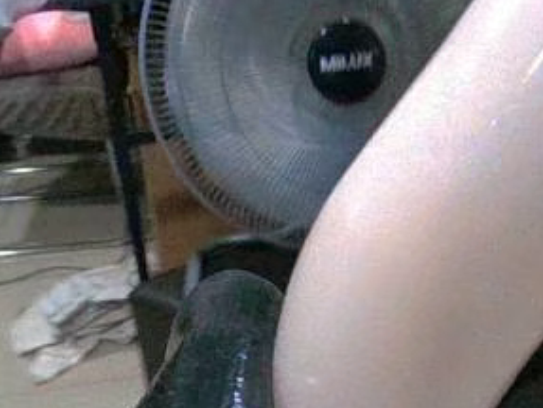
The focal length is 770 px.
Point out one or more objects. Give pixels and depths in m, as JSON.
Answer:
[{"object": "dustpan handle", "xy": [477, 308], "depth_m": 0.061}]

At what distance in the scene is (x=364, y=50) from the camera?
844 millimetres

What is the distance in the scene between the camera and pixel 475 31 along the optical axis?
0.064m

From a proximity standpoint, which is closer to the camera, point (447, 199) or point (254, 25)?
point (447, 199)

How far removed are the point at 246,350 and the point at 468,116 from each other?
0.094 ft

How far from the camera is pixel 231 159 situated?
861 millimetres

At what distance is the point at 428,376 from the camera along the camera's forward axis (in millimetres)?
62

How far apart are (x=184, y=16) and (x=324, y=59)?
6.13 inches

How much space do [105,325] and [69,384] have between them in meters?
0.132

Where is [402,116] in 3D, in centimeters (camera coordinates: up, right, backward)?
(0.8, 1.1, -6.7)

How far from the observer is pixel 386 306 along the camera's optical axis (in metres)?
0.062

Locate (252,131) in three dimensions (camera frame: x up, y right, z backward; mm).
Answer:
(79, -20, -855)

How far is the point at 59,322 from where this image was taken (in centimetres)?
136.6

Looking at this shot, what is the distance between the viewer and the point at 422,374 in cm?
6.2

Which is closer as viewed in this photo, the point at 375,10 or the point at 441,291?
the point at 441,291

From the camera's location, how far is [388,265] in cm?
6.2

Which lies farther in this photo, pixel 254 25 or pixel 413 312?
pixel 254 25
